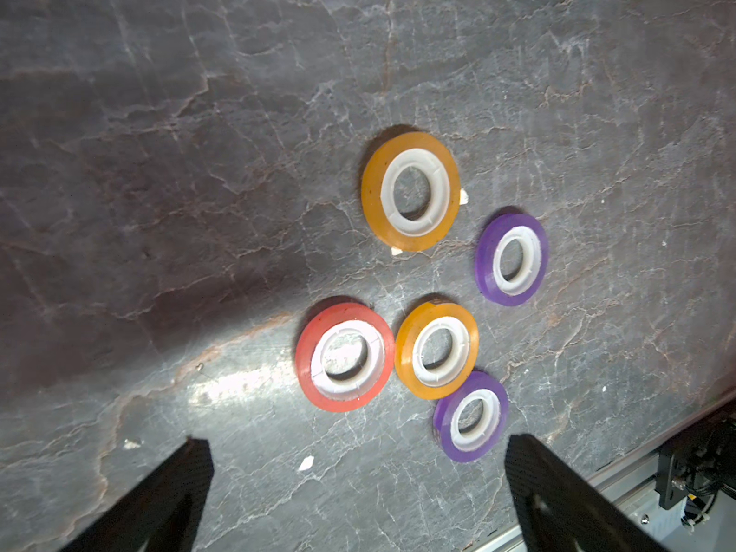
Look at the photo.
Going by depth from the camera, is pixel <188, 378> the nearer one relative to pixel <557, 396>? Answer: Yes
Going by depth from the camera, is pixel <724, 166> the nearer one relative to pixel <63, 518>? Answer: No
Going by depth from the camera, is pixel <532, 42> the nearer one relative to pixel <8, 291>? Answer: No
